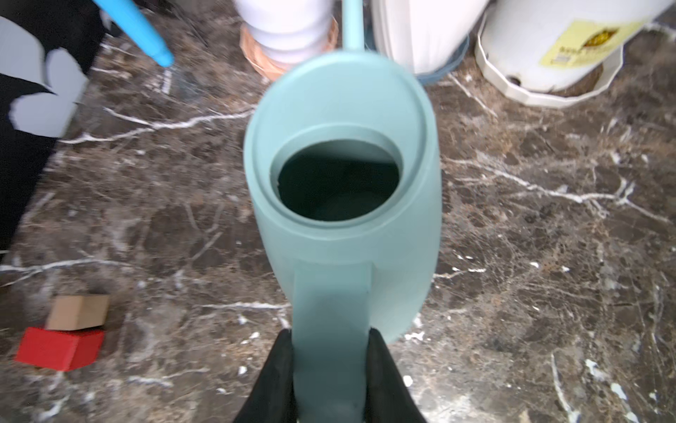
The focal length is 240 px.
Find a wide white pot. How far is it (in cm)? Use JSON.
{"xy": [289, 25], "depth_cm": 25.5}
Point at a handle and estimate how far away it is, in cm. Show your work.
Pixel: (332, 313)
Edge pixels: (292, 340), (367, 344)
Span in pixels = sqrt((367 - 292)^2 + (344 - 340)^2) = 75 px
Physical span ≈ 2.4 cm
Depth = focal length * physical span / span in pixels = 240 * 2.4 / 75 = 7.7 cm
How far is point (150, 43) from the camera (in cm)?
32.2
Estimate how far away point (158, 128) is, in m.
0.33
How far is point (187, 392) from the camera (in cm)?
23.3
